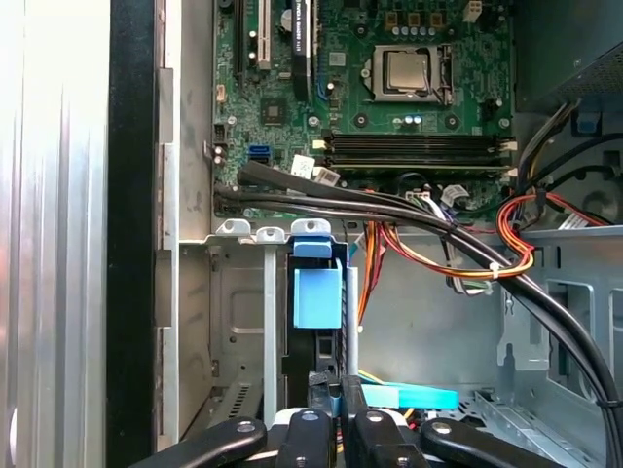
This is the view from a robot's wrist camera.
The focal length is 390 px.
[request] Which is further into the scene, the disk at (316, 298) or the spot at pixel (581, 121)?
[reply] spot at pixel (581, 121)
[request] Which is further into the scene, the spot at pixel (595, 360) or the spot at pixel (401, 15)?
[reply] spot at pixel (401, 15)
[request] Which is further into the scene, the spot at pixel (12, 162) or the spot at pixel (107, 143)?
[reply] spot at pixel (12, 162)
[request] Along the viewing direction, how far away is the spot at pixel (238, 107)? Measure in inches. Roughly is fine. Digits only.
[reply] 12
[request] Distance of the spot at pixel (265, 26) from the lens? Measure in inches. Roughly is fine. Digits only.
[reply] 12
